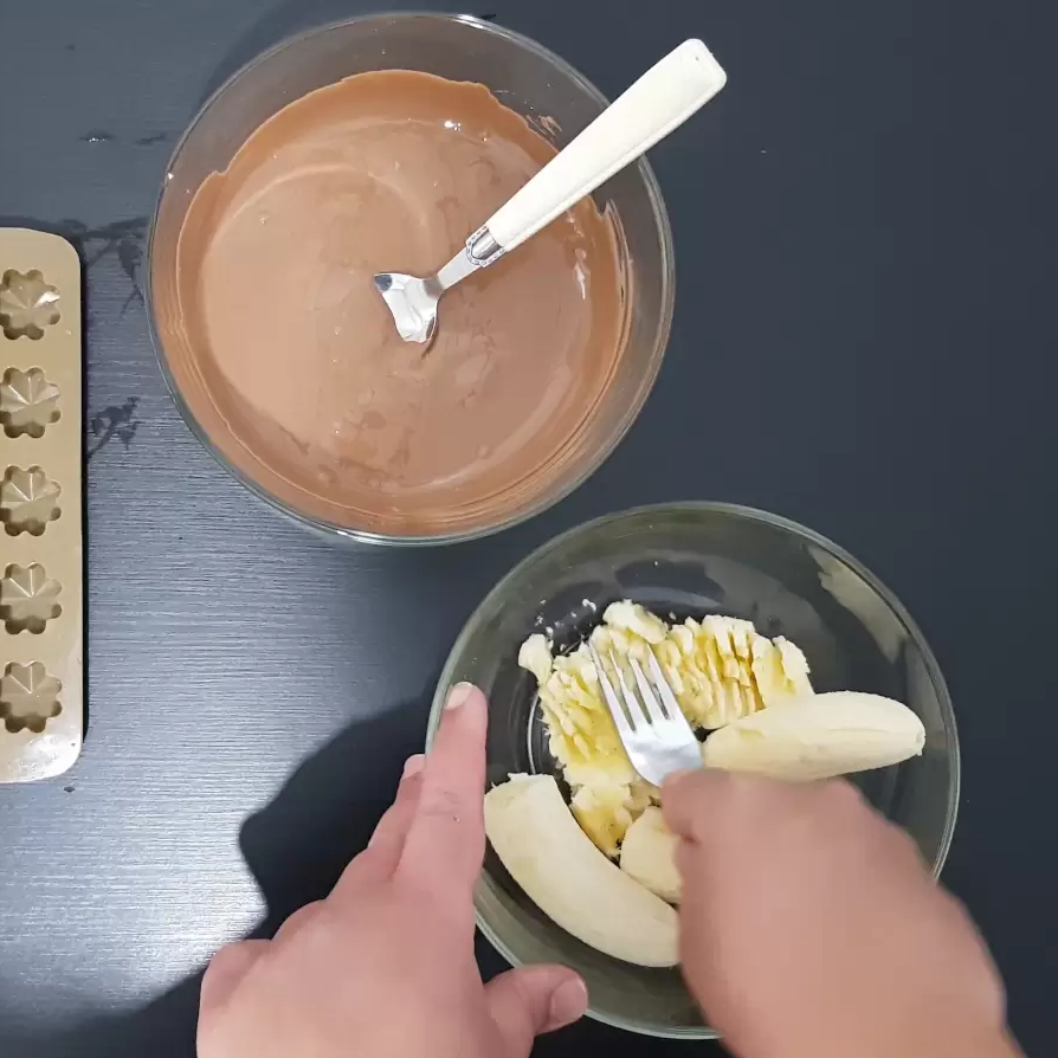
To pick up the clear glass bowl located at (694, 586), how wide is it across (cm)?
Answer:
~19.0 centimeters
Give me the width of the melted milk chocolate located at (340, 340), please. Give it in cm.
Answer:
~16.7 centimeters
hey which is further back, the clear glass bowl located at (694, 586) or the metal spoon located at (565, 176)
Answer:
The clear glass bowl
Where along the depth axis is the melted milk chocolate located at (340, 340), counting from the camera (cm)?
Answer:
~49.3 centimeters
Say how far the melted milk chocolate located at (340, 340) is from the metal spoon located at (565, 176). Give it in cm.
Answer:
~10.1 centimeters
